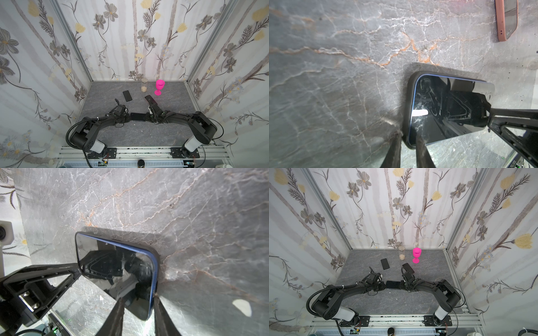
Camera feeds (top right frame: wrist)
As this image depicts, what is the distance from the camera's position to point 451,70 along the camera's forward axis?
12.7cm

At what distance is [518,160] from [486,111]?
1.311 feet

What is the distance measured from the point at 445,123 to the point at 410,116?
0.161 ft

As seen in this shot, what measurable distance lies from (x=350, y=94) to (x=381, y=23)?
2.29 inches

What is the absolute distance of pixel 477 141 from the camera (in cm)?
18.8

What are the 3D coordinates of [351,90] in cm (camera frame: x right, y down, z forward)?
(-3.9, 0.5, 7.5)

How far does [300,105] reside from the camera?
0.063 metres

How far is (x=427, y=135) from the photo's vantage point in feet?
0.341

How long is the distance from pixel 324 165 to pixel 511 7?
340 mm

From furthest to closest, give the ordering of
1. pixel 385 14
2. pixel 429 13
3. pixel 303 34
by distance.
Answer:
1. pixel 429 13
2. pixel 385 14
3. pixel 303 34

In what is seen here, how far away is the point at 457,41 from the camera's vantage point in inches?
4.96

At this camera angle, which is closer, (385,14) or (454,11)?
(385,14)

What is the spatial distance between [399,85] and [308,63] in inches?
2.57

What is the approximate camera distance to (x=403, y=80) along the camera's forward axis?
9.5 centimetres

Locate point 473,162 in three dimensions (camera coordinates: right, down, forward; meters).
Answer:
(0.138, 0.145, 0.189)

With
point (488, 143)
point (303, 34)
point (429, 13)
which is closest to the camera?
point (303, 34)

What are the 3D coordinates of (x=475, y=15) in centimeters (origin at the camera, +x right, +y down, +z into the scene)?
(10.6, -9.5, 13.9)

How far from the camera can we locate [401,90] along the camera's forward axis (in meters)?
0.095

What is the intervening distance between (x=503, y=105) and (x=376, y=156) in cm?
31.5

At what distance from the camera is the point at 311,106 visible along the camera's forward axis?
66 millimetres

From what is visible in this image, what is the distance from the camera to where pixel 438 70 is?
11.6cm

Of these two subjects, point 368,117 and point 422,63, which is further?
point 422,63

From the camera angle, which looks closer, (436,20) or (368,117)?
(368,117)
